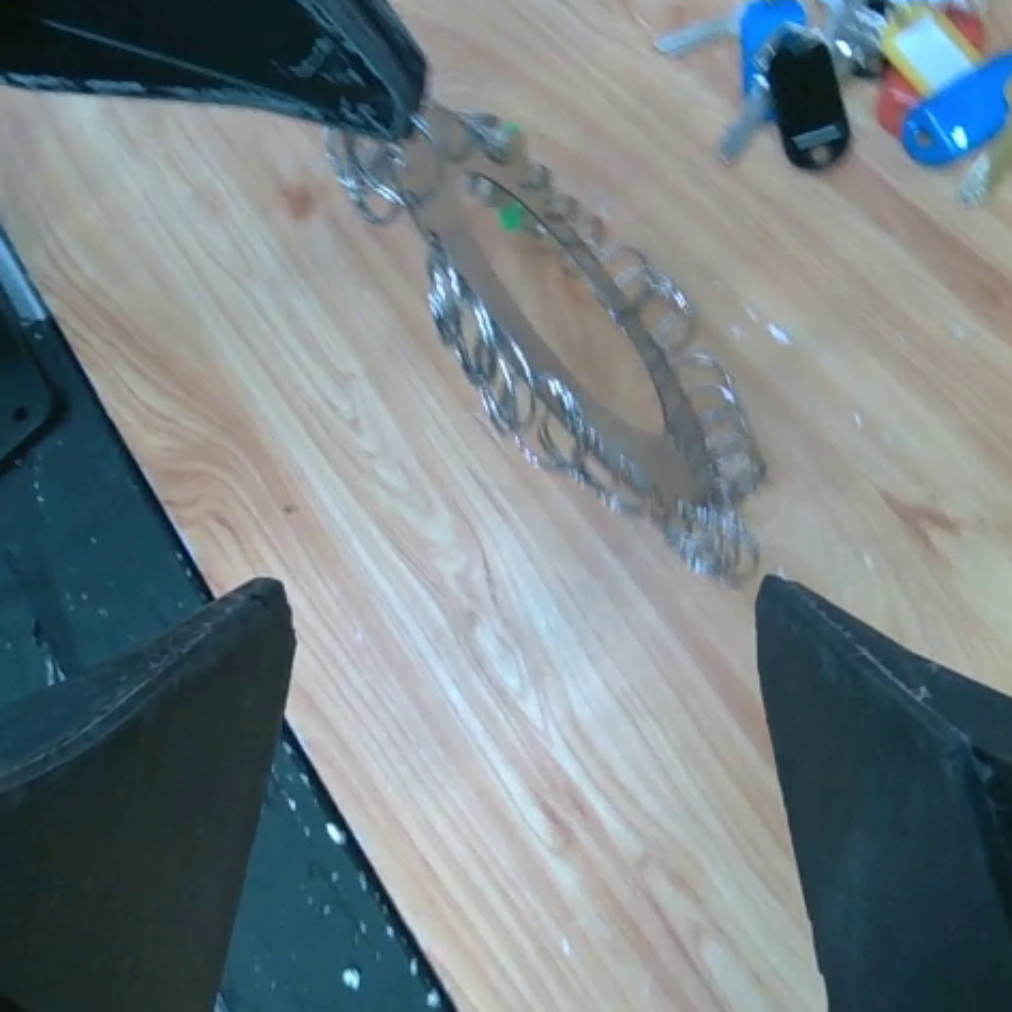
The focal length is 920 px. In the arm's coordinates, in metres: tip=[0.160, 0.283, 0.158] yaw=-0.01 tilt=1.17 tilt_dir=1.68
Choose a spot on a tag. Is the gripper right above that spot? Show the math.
Tag: pixel (959, 118)
Where the gripper would land: (645, 677)
Error right in the image: about 0.111 m
Error up in the image: about 0.171 m
Image right, in the arm's axes = (cos(yaw), sin(yaw)) = (cos(-0.01), sin(-0.01)) = (1.000, -0.010)
Image up, in the arm's axes = (-sin(yaw), cos(yaw)) = (0.010, 1.000)
Move = error right * image right + error up * image up = 0.111 * (1.000, -0.010) + 0.171 * (0.010, 1.000) = (0.113, 0.170) m
Goal = tip + move = (0.160, 0.283) + (0.113, 0.170) = (0.273, 0.453) m
Distance to move = sqrt(0.113^2 + 0.170^2) = 0.204 m
Lined up (within 0.02 m)? 0.204 >= 0.02, so no
